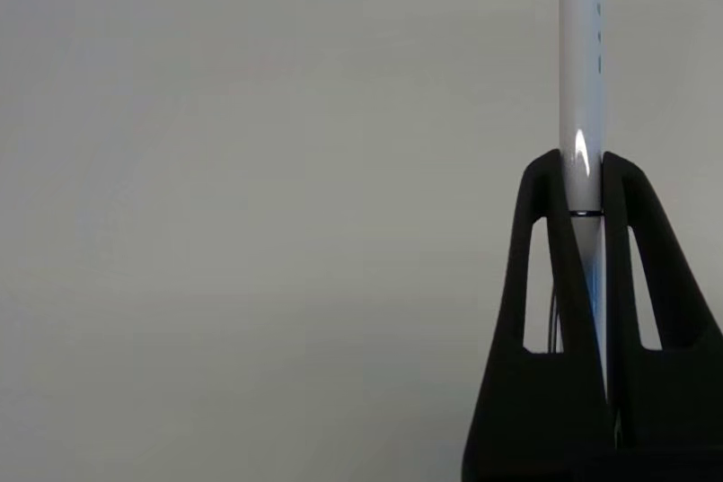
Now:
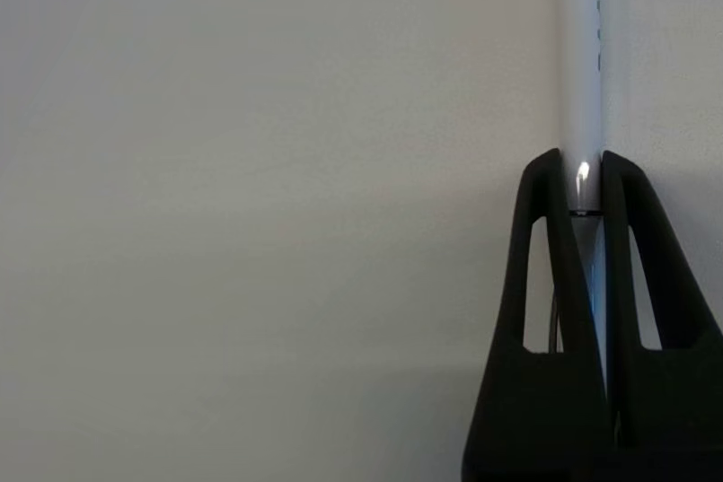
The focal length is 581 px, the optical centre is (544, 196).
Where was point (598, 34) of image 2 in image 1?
[610, 134]
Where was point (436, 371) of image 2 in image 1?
[480, 348]
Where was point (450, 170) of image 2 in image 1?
[503, 212]
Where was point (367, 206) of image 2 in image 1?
[442, 231]
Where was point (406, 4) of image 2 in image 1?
[483, 100]
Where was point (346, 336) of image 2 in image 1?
[416, 320]
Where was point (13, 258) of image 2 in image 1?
[155, 249]
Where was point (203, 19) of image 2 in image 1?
[333, 93]
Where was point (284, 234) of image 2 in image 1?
[377, 246]
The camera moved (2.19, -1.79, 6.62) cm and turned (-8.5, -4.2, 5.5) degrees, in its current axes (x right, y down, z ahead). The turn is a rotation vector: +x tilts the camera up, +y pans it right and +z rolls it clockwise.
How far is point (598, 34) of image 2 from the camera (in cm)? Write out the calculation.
Same point in image 1: (610, 134)
Lens distortion: small
With the camera's turn undone = (610, 134) rotated by (8.5, 4.2, -5.5) degrees = (645, 35)
Shift in x = 645 − 598 = 47 px
Pixels from centre = 645 − 544 = 101 px
Depth = (focal length × move right − pixels from centre × move ahead) / shift = (581 × 2.19 − 101 × 6.62) / 47 = (1272.39 − 668.62) / 47 = 603.77 / 47 = 12.8 cm
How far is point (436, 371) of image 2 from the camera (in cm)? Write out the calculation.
Same point in image 1: (480, 348)
Lens distortion: small
With the camera's turn undone = (480, 348) rotated by (8.5, 4.2, -5.5) degrees = (534, 262)
Shift in y = 262 − 371 = -109 px
Pixels from centre = 262 − 196 = 66 px
Depth = (focal length × move down − pixels from centre × move ahead) / shift = (581 × (-1.79) − 66 × 6.62) / (-109) = (-1039.99 − 436.92) / (-109) = -1476.91 / (-109) = 13.5 cm
